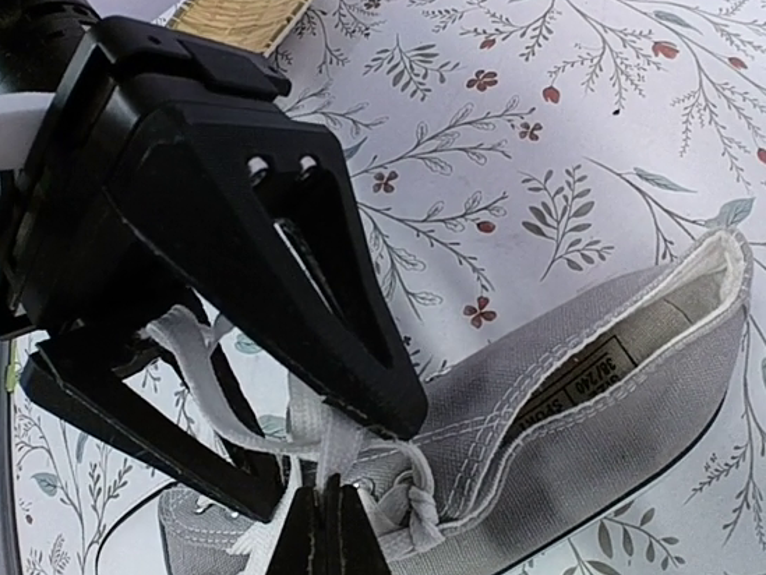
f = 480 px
Which side of the image centre is crowded by the woven basket at (246,9), right or left? left
If the woven basket at (246,9) were pushed directly away from the centre of the photo, which way would it move in the image, left or right? left
